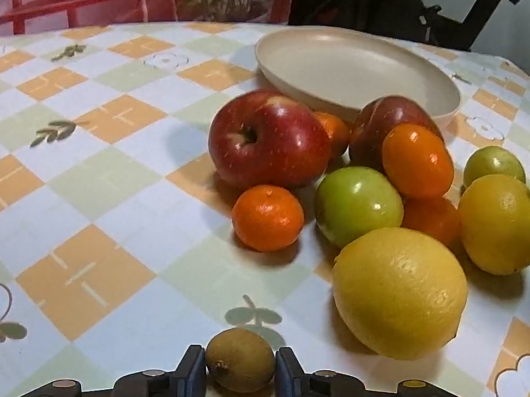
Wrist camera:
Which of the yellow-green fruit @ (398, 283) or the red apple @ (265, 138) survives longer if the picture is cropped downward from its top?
the yellow-green fruit
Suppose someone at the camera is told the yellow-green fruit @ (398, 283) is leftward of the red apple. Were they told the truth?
no
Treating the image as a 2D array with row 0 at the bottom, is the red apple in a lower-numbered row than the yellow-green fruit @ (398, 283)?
no
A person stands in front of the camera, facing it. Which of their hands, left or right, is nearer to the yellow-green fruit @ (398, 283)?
left
